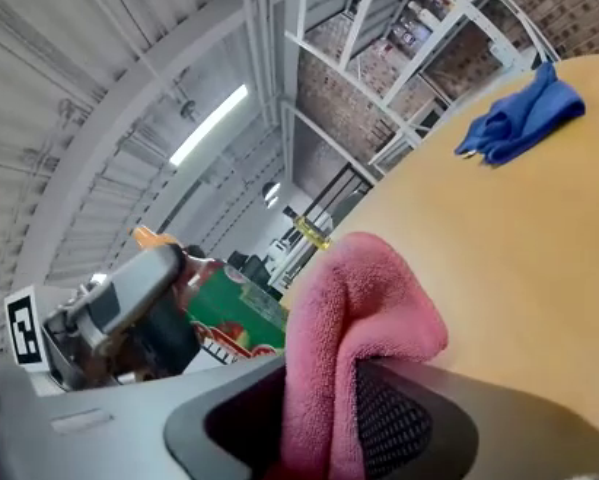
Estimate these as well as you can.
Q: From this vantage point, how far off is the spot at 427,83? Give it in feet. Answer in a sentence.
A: It's roughly 4.7 feet from the lens.
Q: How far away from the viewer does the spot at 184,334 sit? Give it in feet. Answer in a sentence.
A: The depth is 0.6 feet.
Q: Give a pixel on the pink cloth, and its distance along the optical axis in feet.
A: 353,321, 0.3 feet
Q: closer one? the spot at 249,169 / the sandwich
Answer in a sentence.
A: I can't tell, because I don't see any sandwich.
